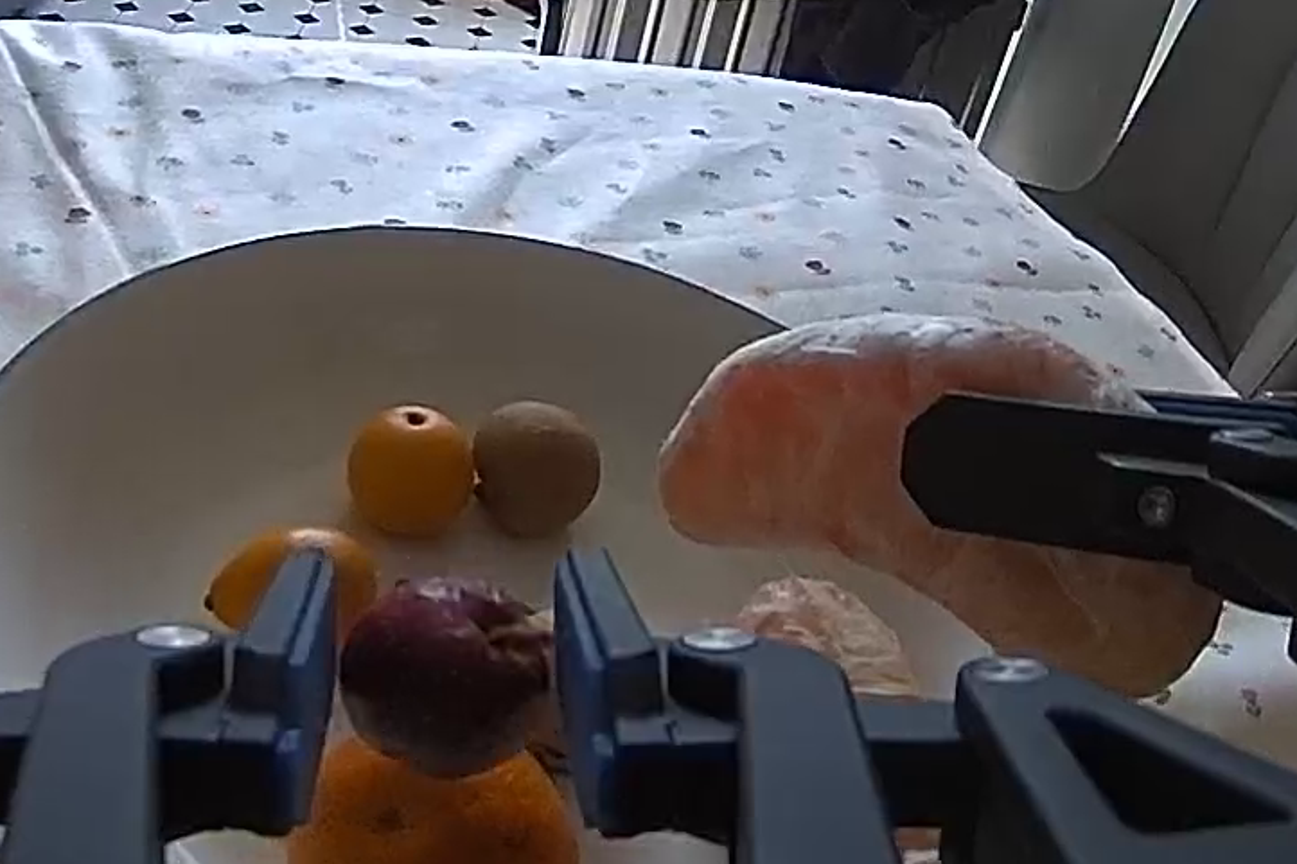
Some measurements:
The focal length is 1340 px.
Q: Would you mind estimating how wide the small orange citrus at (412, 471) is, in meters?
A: Around 0.026 meters, I'd say.
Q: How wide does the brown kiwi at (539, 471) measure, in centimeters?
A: roughly 2.6 centimeters
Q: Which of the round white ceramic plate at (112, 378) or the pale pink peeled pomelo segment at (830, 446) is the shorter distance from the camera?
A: The pale pink peeled pomelo segment is the nearer one.
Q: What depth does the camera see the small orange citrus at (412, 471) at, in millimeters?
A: Maybe 261 millimeters.
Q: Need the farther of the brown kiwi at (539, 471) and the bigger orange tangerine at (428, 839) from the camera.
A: The brown kiwi is the farther one.
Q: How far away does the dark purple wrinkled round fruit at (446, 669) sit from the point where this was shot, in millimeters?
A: About 129 millimeters.
